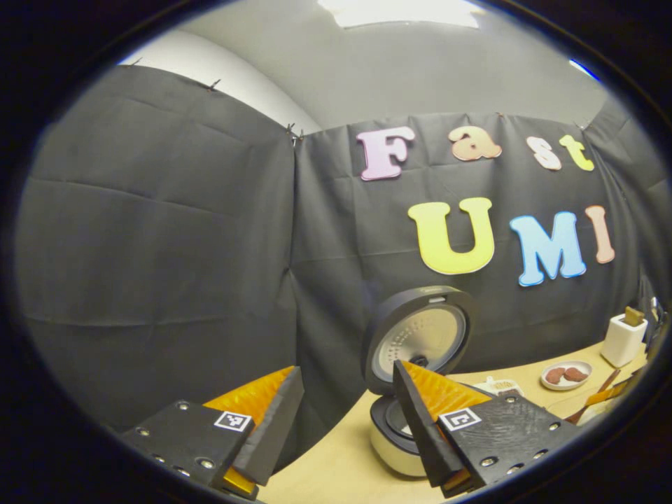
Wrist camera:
Query: The spot at 325,420 closer than 2 meters to the lens?
Result: Yes
Query: What's the 3D distance the spot at 180,277 to the spot at 334,126 in meters? Just the number.
Result: 3.795
Query: Estimate how far from the lens the spot at 334,126 is. (Unit: meters) Just the number.
Result: 3.329
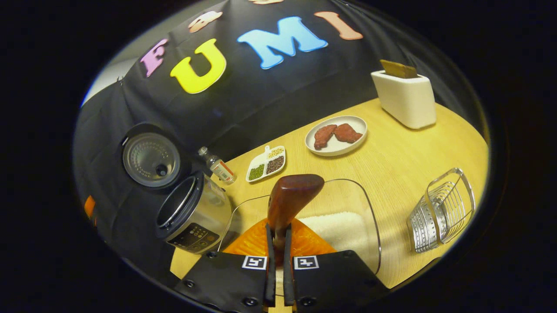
Query: The spot at 278,224 closer than 0.2 meters to the lens?
Result: Yes
Query: What's the 3D distance the wooden spoon located at 290,201 to the spot at 278,224 in meters? Just the number.
Result: 0.035
Query: Estimate how far from the lens the wooden spoon located at 290,201 is. (Unit: meters) Just the number.
Result: 0.082
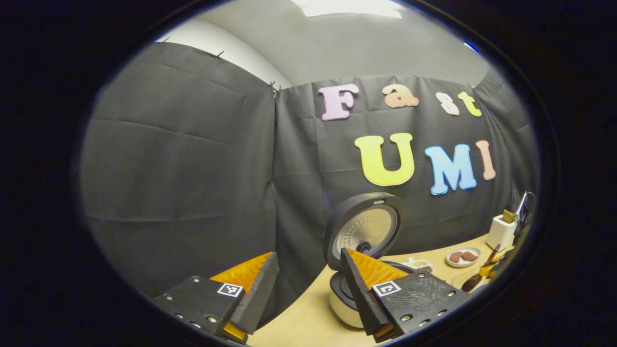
Query: The spot at 312,273 closer than 2.1 meters to the lens?
Result: Yes
Query: What's the 3D distance the spot at 402,131 to the open rice cooker located at 364,231 in meters? Just the number.
Result: 0.800
Query: Estimate how far from the lens the open rice cooker located at 364,231 is. (Unit: meters) Just the number.
Result: 0.403
